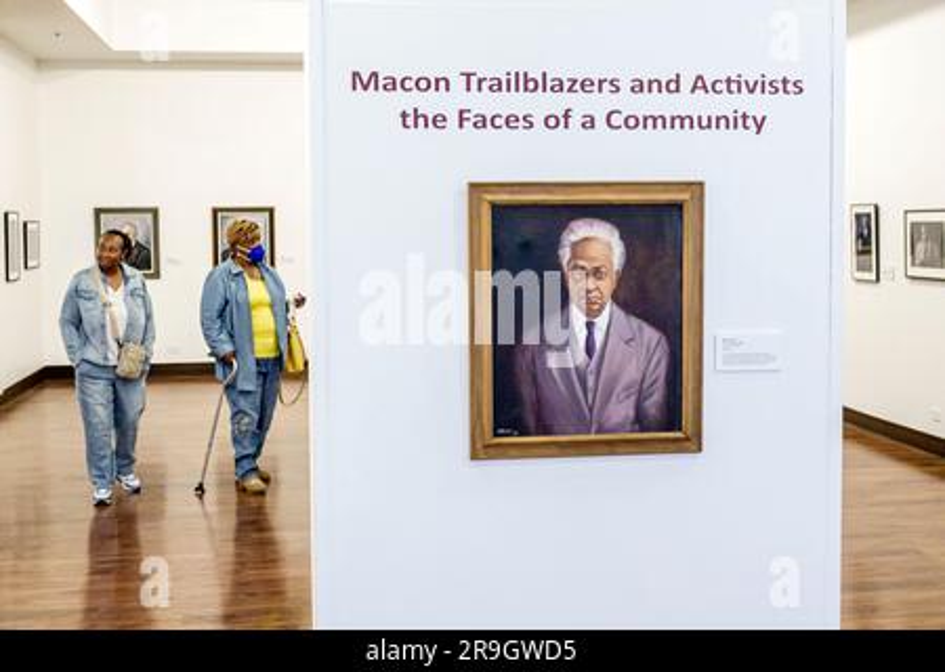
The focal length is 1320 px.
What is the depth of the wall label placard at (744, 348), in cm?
440.6
